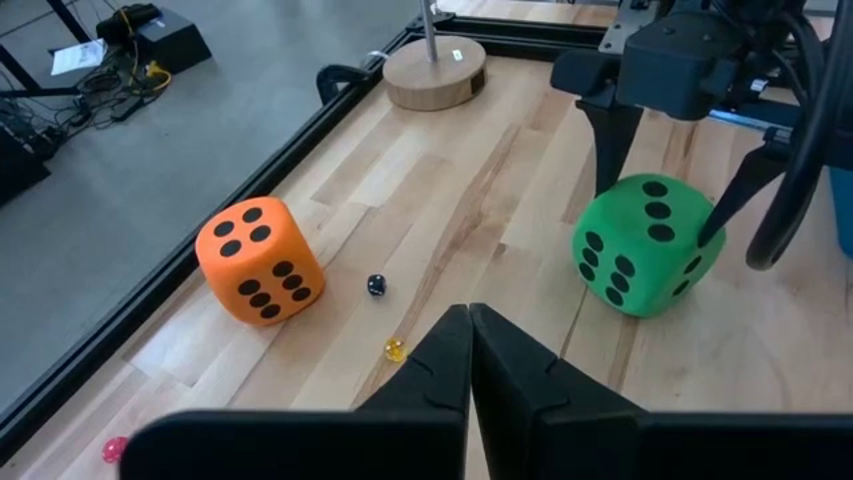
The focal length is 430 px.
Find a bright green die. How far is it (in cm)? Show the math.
Pixel: (641, 259)
Edges: (595, 292), (696, 190)
Size in the image = sqrt((696 - 595)^2 + (292 - 190)^2) = 144 px
Actual size ≈ 10.2 cm
Distance = focal length * actual size / size in the image = 430 * 10.2 / 144 = 30.5 cm
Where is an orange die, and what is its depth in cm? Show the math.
Pixel: (261, 271)
Edges: (227, 208), (287, 316)
Size in the image = sqrt((287 - 227)^2 + (316 - 208)^2) = 124 px
Actual size ≈ 10.5 cm
Distance = focal length * actual size / size in the image = 430 * 10.5 / 124 = 36.4 cm
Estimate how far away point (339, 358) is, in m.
0.353
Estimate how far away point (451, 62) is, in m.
0.568
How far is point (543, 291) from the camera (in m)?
0.365
